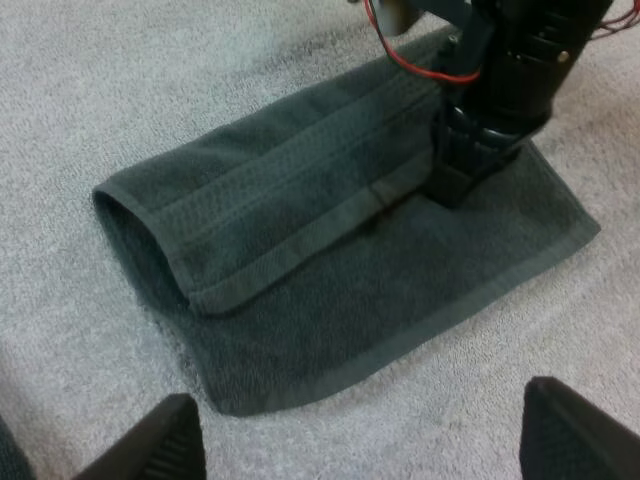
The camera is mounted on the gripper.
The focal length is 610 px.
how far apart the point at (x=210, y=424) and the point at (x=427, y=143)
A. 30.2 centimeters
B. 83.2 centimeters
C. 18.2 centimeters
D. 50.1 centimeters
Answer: C. 18.2 centimeters
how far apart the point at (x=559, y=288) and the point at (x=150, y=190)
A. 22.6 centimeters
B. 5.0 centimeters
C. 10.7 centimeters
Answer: A. 22.6 centimeters
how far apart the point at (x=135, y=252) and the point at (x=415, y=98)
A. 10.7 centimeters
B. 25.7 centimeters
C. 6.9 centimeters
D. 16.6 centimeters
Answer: D. 16.6 centimeters
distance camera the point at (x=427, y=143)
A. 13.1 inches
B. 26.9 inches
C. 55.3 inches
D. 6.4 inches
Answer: A. 13.1 inches
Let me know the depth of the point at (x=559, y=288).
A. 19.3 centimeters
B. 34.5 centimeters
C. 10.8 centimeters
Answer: B. 34.5 centimeters
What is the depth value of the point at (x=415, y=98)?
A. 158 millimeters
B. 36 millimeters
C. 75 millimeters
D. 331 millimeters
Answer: D. 331 millimeters
